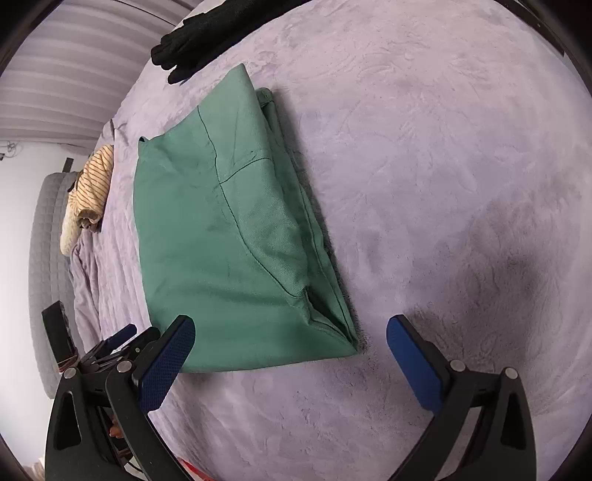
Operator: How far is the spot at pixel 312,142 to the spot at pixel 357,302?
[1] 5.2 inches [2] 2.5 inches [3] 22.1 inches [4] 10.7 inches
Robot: [1] 5.2 inches
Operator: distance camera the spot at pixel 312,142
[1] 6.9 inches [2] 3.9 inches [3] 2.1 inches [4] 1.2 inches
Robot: [1] 6.9 inches
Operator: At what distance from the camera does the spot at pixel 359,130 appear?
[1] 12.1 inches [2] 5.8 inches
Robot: [2] 5.8 inches
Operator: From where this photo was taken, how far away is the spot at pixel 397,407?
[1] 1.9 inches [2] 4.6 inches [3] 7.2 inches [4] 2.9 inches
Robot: [2] 4.6 inches
